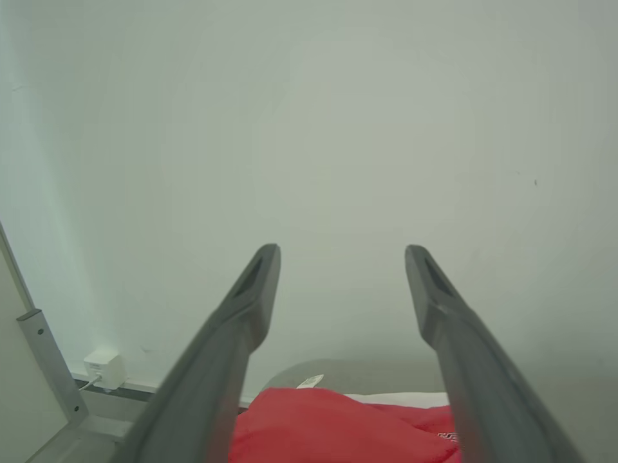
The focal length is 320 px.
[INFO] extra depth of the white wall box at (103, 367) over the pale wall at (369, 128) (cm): 33
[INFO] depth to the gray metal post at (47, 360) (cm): 72
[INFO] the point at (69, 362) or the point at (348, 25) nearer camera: point at (348, 25)
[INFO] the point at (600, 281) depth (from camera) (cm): 47
